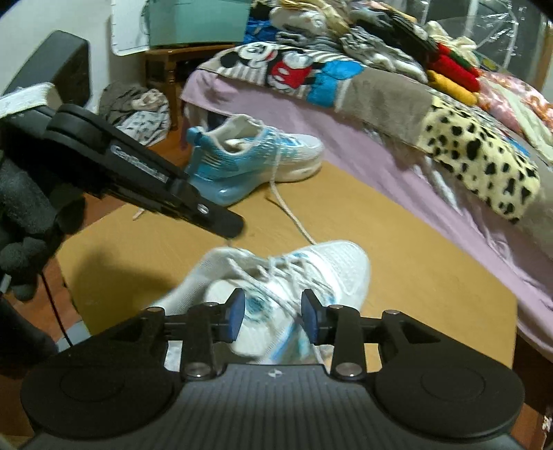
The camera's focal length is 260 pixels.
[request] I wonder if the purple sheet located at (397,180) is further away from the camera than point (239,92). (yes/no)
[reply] No.
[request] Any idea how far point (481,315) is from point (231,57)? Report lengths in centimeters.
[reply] 81.0 centimeters.
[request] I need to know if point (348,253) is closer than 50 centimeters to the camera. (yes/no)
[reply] Yes.
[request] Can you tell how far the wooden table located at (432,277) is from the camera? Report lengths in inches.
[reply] 13.4 inches.
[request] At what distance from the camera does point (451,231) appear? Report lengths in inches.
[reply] 17.5 inches.
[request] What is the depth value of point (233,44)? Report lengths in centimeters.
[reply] 111.7 centimeters.
